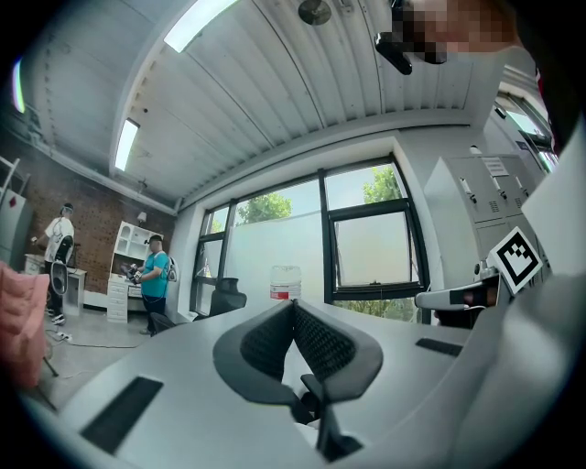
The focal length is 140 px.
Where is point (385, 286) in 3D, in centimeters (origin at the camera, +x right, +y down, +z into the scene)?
(92.6, 53.2, 119.9)

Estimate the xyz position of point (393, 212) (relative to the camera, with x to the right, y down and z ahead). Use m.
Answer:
(1.209, -0.250, 1.453)

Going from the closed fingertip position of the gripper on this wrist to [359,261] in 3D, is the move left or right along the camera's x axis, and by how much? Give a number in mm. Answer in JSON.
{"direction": "right", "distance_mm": 772}

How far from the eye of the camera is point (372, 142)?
144.9cm

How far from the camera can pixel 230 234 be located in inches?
101.03

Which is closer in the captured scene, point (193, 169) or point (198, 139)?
point (198, 139)

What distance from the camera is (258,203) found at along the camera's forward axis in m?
2.520

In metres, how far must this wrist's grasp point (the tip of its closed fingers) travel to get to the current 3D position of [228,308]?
1.623

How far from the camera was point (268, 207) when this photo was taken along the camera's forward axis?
2.372 metres

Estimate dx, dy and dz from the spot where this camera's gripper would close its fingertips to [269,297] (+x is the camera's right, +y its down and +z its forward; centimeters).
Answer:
(-34.0, 84.9, 173.2)

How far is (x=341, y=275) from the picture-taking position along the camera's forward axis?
157.2 centimetres

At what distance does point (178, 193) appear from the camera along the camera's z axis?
305.8 cm

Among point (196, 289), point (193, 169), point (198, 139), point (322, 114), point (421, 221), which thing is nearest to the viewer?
point (421, 221)

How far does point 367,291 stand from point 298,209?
1429mm

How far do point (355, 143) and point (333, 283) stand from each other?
5.693 feet

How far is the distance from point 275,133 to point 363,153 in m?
1.301

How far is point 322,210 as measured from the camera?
170.5 centimetres

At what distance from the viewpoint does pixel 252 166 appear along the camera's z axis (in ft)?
6.951

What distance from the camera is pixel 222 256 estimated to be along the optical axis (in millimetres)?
2368

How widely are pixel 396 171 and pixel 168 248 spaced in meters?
5.371

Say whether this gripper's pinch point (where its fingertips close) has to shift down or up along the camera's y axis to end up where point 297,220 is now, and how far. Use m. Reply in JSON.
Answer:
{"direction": "up", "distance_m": 0.249}

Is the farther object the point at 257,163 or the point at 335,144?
the point at 257,163

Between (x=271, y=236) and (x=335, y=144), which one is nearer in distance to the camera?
(x=335, y=144)

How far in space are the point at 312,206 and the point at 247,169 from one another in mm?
1284

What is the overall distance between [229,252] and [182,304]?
175.8 cm

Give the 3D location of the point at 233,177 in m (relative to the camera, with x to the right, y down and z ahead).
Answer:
(-1.095, -1.045, 2.345)

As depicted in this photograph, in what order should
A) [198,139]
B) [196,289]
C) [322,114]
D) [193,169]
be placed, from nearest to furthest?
[322,114], [198,139], [193,169], [196,289]
